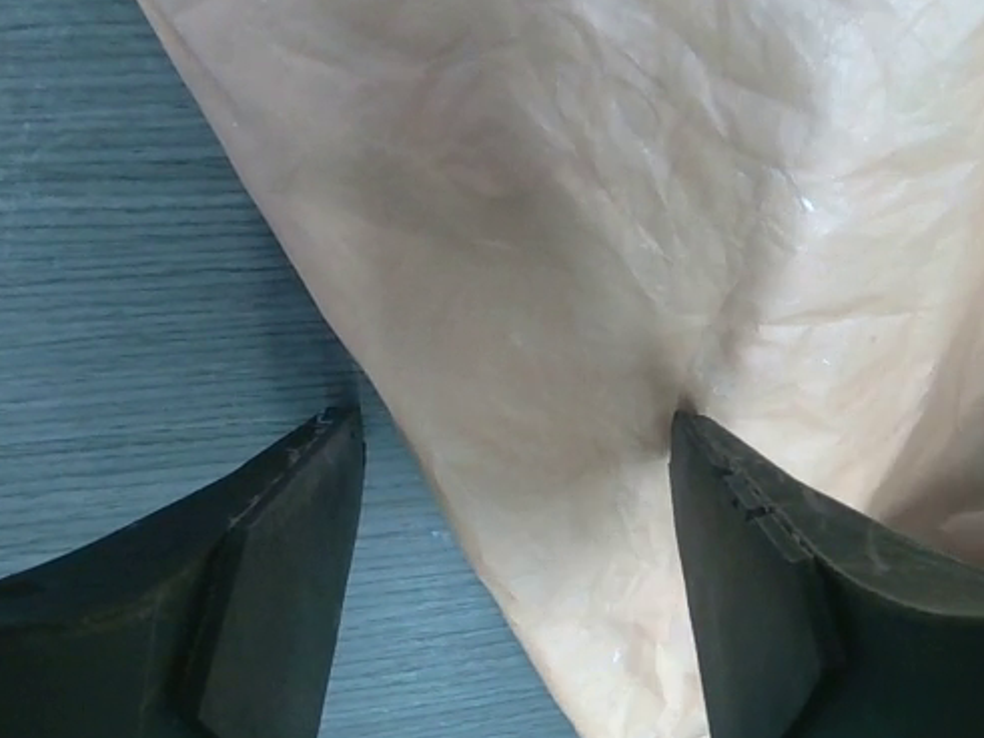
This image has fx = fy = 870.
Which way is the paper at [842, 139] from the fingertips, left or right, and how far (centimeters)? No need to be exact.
Approximately 5 centimeters right.
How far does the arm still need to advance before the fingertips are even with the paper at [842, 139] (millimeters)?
22 millimeters along the approach axis.
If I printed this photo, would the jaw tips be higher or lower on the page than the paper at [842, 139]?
In the photo, the jaw tips appear lower than the paper at [842, 139].
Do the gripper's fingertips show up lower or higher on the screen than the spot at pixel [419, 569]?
In the camera image, the gripper's fingertips appear higher than the spot at pixel [419, 569].
